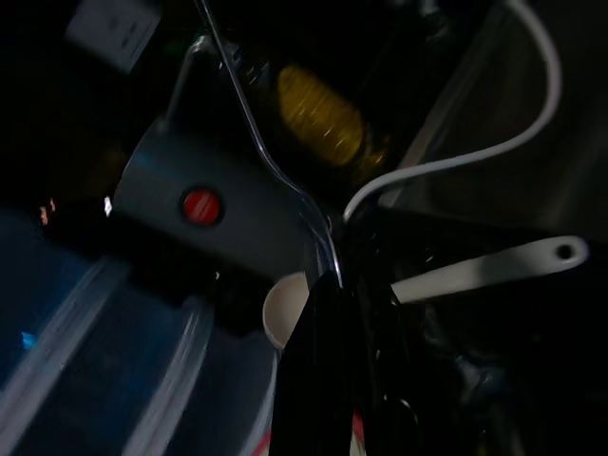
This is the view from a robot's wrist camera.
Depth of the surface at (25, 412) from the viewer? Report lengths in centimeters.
27.9
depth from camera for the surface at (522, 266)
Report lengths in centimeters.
20.7
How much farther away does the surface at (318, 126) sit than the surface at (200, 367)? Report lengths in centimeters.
13.9
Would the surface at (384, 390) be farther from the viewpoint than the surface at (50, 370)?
No.
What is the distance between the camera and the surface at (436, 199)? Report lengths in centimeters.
40.4
